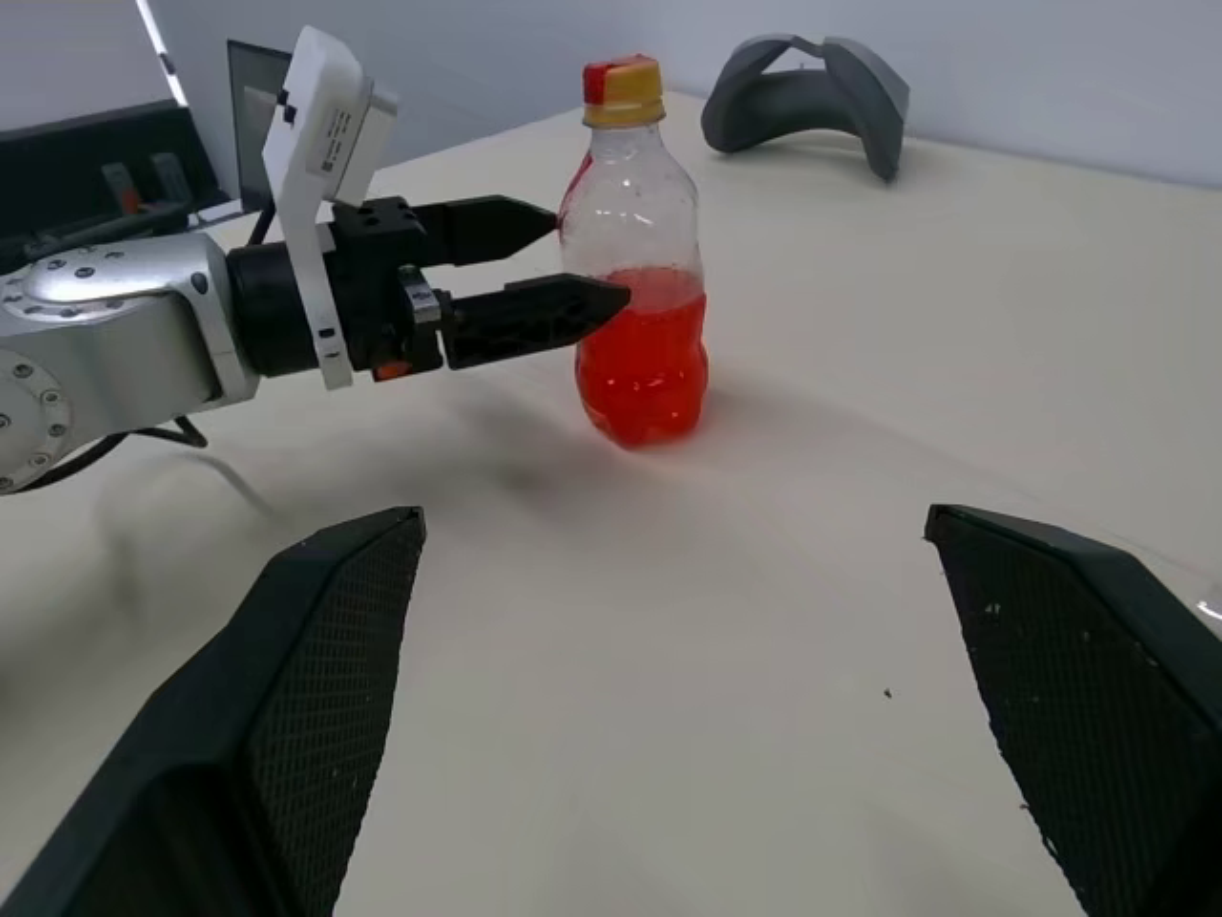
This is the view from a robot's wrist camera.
**How must the yellow-and-red cap at pixel (625, 85) translate in the camera frame (left/right, up/down, forward/back) to arrive where the bottle at pixel (631, 199) is? In cm, please.**
0.3 cm to the right / 3.6 cm down / 1.6 cm forward.

**At a 4.7 cm opening, is the yellow-and-red cap at pixel (625, 85) too wide for the gripper fingers? Answer yes or no.**
No.

